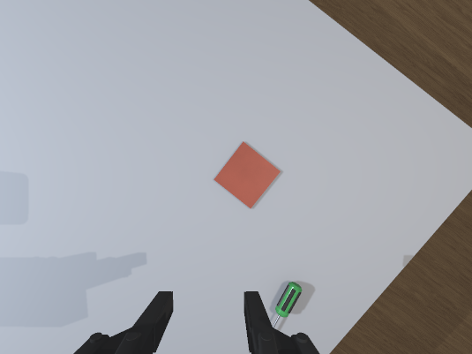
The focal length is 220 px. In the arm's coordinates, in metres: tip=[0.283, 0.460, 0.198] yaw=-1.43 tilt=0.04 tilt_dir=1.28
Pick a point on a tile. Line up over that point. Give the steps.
Tile: at (247, 175)
Where the gripper would land: (224, 236)
Error right in the picture ≈ 0.033 m
Error up in the picture ≈ 0.089 m
Picture right, in the arm's axes = (cos(yaw), sin(yaw)) = (cos(-1.43), sin(-1.43)) = (0.140, -0.990)
Picture up, in the arm's axes = (-sin(yaw), cos(yaw)) = (0.990, 0.140)
Move = error right × picture right + error up × picture up = 0.033 × (0.140, -0.990) + 0.089 × (0.990, 0.140) = (0.093, -0.020) m
Target = tip + move = (0.283, 0.460) + (0.093, -0.020) = (0.376, 0.440) m
Length of the move = √(0.093² + (-0.020)²) = 0.095 m
Lined up already (within 0.02 m)? 0.095 ≥ 0.02, so no
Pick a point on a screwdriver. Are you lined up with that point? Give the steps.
Screwdriver: at (288, 300)
Where the gripper would land: (224, 236)
Error right in the picture ≈ 0.092 m
Error up in the picture ≈ -0.087 m
Picture right, in the arm's axes = (cos(yaw), sin(yaw)) = (cos(-1.43), sin(-1.43)) = (0.140, -0.990)
Picture up, in the arm's axes = (-sin(yaw), cos(yaw)) = (0.990, 0.140)
Move = error right × picture right + error up × picture up = 0.092 × (0.140, -0.990) + (-0.087) × (0.990, 0.140) = (-0.073, -0.103) m
Target = tip + move = (0.283, 0.460) + (-0.073, -0.103) = (0.210, 0.357) m
Length of the move = √((-0.073)² + (-0.103)²) = 0.126 m
Lined up (within 0.02 m)? 0.126 ≥ 0.02, so no
